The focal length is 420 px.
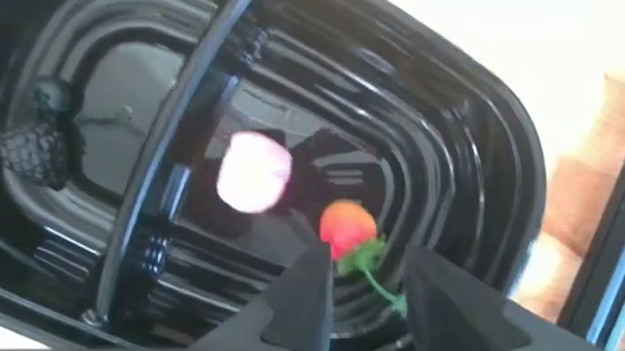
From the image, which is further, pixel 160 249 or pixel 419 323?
pixel 160 249

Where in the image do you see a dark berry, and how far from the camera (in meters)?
(35, 147), 0.164 meters

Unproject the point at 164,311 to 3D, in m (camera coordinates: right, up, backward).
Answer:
(-0.063, -0.058, -0.180)

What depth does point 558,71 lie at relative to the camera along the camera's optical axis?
0.658ft

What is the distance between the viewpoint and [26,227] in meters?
0.17

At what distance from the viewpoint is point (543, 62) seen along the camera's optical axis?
20.0 centimetres

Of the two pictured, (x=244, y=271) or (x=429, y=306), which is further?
(x=244, y=271)

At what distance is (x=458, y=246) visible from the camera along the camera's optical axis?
0.611ft

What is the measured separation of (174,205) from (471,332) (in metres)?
0.14

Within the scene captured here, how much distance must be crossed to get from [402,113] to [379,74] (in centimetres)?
2.0

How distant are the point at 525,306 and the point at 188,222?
5.91 inches

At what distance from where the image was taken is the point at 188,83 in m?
0.15

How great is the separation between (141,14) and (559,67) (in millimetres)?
191

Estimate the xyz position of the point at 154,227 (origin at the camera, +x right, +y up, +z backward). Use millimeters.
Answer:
(-63, -21, -172)

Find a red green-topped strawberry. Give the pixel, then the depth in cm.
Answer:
(348, 228), 18.1 cm

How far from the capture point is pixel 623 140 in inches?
8.11

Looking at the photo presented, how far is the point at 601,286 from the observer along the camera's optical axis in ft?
0.67

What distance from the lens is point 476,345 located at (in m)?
0.07

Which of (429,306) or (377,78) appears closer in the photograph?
(429,306)
